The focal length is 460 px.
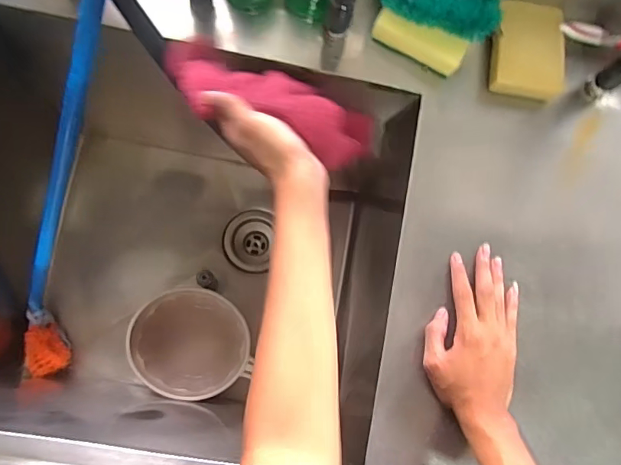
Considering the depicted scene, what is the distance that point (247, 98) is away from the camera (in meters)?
0.45

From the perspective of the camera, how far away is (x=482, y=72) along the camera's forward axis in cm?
56.2

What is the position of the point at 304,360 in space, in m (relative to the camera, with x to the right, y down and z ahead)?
(-0.004, 0.103, 0.358)

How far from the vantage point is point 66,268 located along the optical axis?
0.79 metres

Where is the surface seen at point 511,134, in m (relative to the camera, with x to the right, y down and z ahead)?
(0.232, -0.110, 0.542)

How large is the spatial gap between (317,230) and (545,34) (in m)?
0.34

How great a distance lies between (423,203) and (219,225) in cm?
43.9

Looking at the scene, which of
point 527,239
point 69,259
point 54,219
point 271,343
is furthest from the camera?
point 69,259

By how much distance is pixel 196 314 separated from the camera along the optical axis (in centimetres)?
75.4

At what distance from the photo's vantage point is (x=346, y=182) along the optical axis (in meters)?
0.85

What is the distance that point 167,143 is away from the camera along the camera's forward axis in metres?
0.85

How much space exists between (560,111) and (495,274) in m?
0.21

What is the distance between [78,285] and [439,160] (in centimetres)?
63.8

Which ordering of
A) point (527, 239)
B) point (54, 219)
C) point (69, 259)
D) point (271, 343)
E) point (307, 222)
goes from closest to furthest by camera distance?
point (271, 343) → point (307, 222) → point (527, 239) → point (54, 219) → point (69, 259)

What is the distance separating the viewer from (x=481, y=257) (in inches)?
19.47

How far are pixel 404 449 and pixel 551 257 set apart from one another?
0.27 m

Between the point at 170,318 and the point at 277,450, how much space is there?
457mm

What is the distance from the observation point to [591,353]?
49.7 cm

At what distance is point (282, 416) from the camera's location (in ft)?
1.11

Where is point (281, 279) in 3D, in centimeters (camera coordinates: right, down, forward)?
(-2.4, 4.1, 38.2)

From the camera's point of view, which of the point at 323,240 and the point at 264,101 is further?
the point at 264,101

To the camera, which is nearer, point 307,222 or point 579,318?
point 307,222

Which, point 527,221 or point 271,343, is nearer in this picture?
point 271,343
